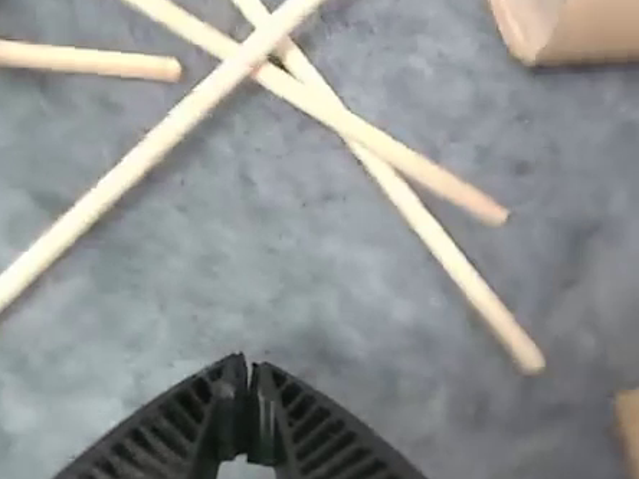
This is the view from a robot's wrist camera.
<question>Please report the distance between the lens and the surface at (478, 160).</question>
<answer>172 mm</answer>
<question>Is the surface at (114, 416) further back in the scene than the surface at (238, 62)?</question>
<answer>no</answer>
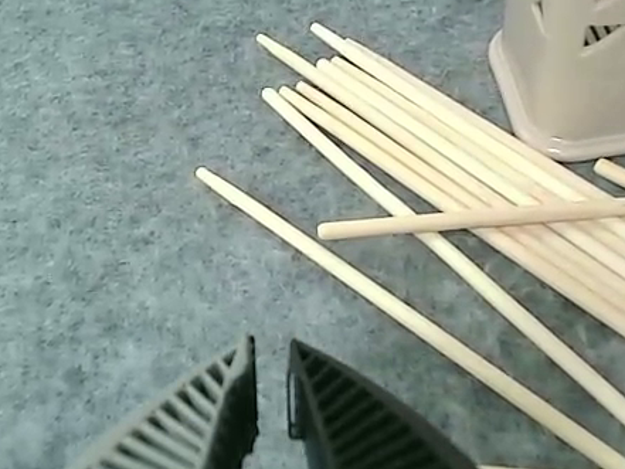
<question>Please report the distance between the lens and the surface at (204, 376).</question>
<answer>114 mm</answer>
<question>Is the surface at (488, 38) further back in the scene than the surface at (72, 352)?</question>
<answer>yes</answer>
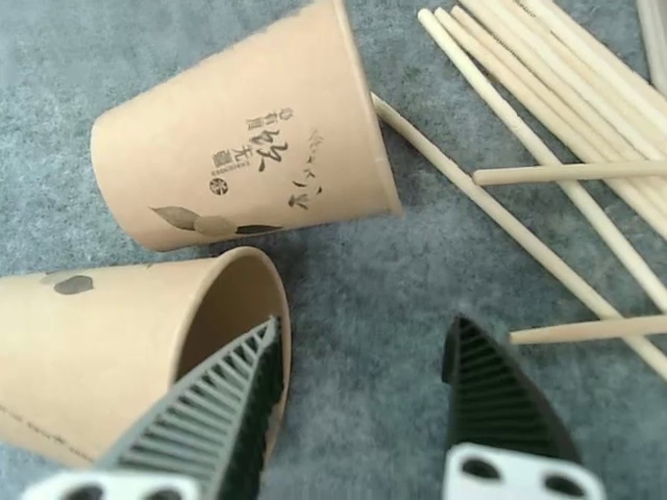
<question>Please report the distance between the lens and the surface at (311, 458).</question>
<answer>155 mm</answer>
<question>Is the surface at (514, 173) further back in the scene than the surface at (34, 398)?</question>
<answer>yes</answer>
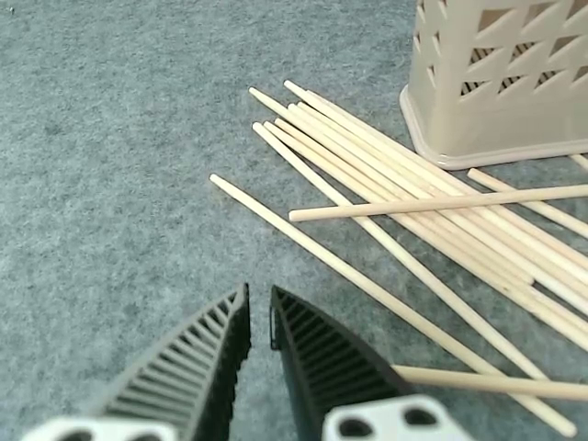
<question>Please report the distance between the lens and the surface at (354, 231).</question>
<answer>197 mm</answer>
